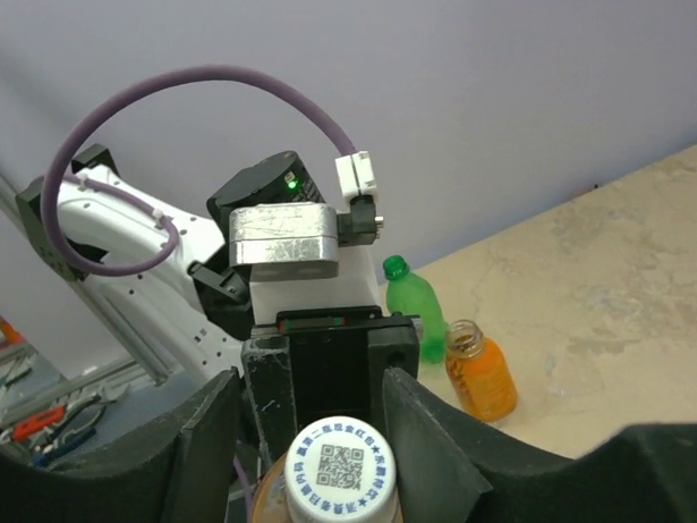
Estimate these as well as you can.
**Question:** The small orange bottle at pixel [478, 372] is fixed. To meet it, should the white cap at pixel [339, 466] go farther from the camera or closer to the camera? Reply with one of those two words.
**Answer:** farther

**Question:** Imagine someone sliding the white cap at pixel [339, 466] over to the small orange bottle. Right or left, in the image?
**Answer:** right

